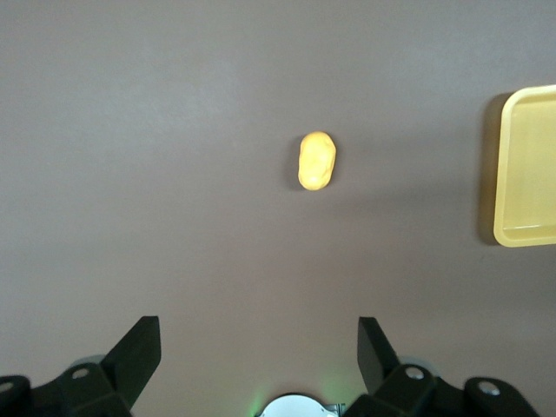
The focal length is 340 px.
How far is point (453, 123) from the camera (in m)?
0.549
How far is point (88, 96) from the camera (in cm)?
55.9
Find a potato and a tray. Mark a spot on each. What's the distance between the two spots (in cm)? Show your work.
Potato: pixel (316, 160), depth ≈ 51.8 cm
Tray: pixel (526, 166), depth ≈ 55.7 cm
Difference across the image ≈ 35.4 cm
Depth difference = 55.7 − 51.8 = 3.9 cm
Total distance = √(difference across the image² + depth difference²) = √(35.4² + 3.9²) = 35.6 cm
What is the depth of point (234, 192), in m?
0.592
